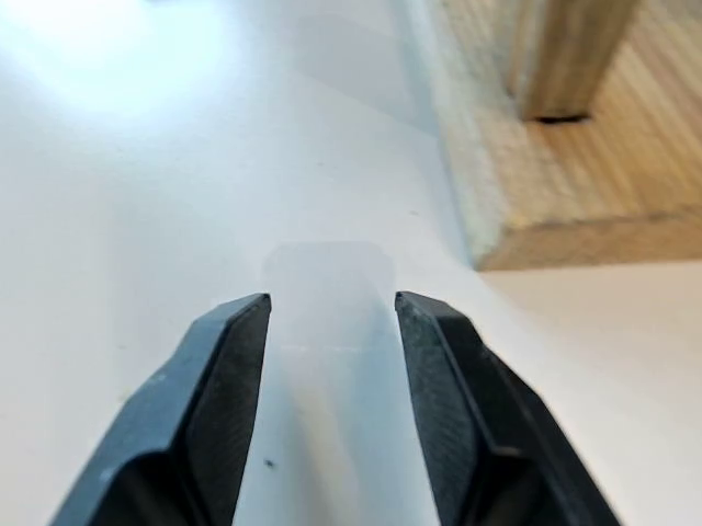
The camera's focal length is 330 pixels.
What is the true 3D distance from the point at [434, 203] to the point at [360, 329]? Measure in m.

0.058 m

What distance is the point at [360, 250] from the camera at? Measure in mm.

123 mm

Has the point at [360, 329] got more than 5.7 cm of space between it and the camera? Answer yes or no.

yes

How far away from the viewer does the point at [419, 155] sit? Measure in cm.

13.8 cm

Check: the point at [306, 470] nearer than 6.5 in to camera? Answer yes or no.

yes

